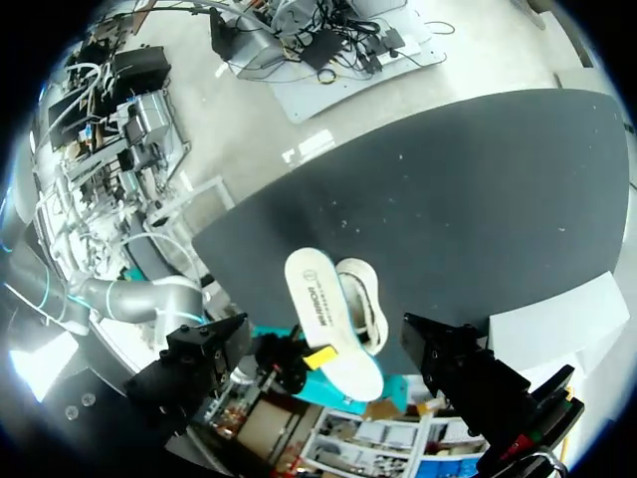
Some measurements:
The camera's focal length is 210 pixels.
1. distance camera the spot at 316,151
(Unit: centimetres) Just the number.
103.4
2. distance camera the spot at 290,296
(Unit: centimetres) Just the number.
52.8
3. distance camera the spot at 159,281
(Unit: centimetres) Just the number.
31.5
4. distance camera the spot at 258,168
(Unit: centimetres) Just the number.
123.4
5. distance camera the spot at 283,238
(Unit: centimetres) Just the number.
41.7
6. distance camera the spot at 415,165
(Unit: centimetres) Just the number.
24.5
